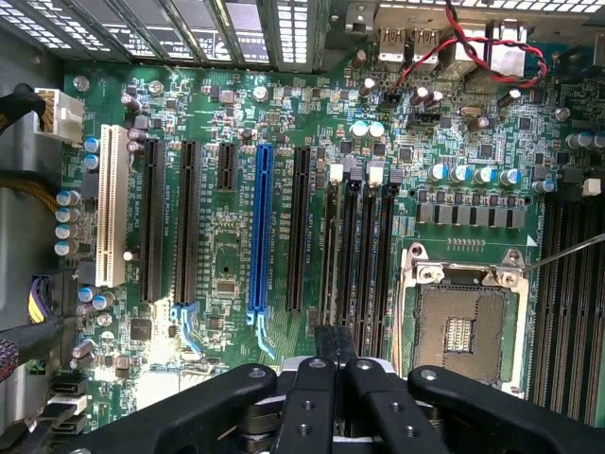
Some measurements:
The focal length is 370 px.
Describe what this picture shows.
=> A black robotic gripper reaches over a green computer motherboard with expansion slots, memory slots and an empty CPU socket inside a metal case.
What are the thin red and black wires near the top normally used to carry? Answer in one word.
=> Electricity
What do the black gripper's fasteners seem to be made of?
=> They seem to be made of metal.
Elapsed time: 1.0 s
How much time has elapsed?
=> 1.0 s
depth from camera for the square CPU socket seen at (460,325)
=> 8.3 inches
